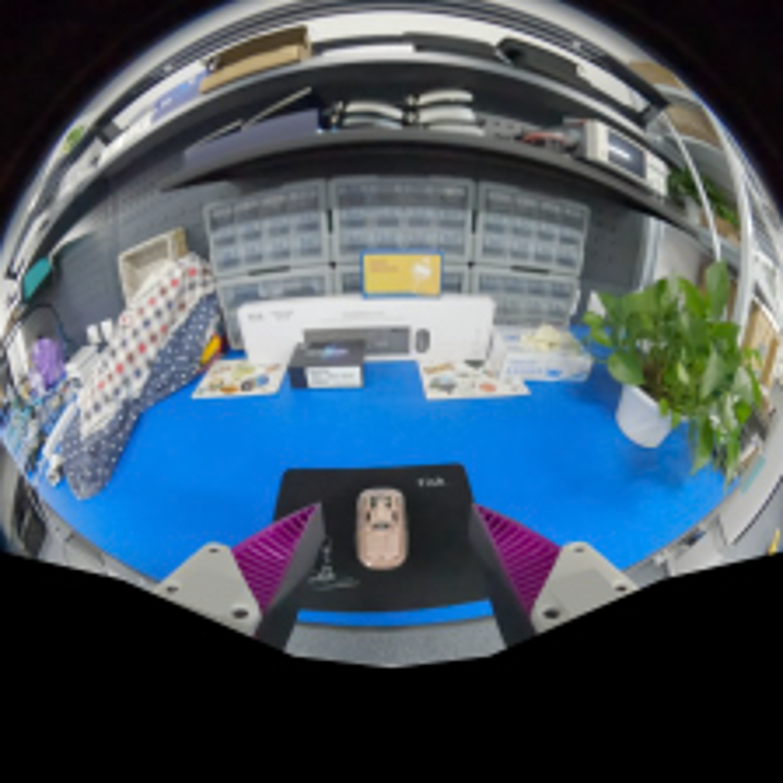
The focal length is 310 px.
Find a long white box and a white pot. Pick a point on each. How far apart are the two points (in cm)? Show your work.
Long white box: at (445, 326), depth ≈ 61.5 cm
White pot: at (641, 417), depth ≈ 40.8 cm
Difference across the image ≈ 38.3 cm
Depth difference = 61.5 − 40.8 = 20.7 cm
Total distance = √(difference across the image² + depth difference²) = √(38.3² + 20.7²) = 43.5 cm
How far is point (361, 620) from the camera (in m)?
0.252
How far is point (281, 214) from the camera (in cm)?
52.7
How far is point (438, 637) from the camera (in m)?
0.779
